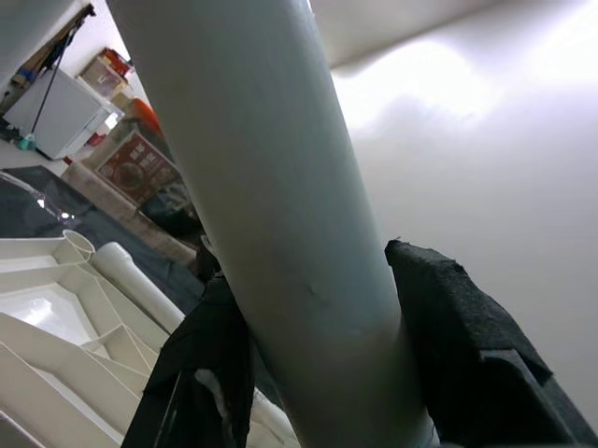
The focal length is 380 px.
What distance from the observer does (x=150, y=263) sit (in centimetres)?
87.3

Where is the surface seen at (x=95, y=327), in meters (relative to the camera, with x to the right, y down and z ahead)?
(-0.268, 0.135, 0.490)

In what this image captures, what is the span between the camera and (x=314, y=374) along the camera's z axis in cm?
6.9

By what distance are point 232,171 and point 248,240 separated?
0.01 metres

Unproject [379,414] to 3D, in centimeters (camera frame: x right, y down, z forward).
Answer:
(1.4, 3.5, 6.9)

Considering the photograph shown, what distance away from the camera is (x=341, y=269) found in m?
0.07

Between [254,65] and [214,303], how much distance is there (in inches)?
1.75

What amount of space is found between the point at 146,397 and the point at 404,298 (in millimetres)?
52

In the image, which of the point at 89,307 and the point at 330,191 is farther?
the point at 89,307

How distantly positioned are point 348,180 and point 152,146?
1.32 metres

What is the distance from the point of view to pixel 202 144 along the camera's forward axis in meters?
0.06

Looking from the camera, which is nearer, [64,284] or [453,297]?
[453,297]

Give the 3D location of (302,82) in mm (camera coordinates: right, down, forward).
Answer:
(0, -23, 61)

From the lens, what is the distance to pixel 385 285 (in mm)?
70

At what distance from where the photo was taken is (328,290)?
0.07 m

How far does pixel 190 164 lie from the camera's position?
0.211 ft

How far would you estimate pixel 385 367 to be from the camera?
0.07 meters

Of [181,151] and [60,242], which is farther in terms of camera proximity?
[60,242]

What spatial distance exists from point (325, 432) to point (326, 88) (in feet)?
0.21

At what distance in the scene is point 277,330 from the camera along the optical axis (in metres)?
0.07

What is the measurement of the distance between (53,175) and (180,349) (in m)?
1.02
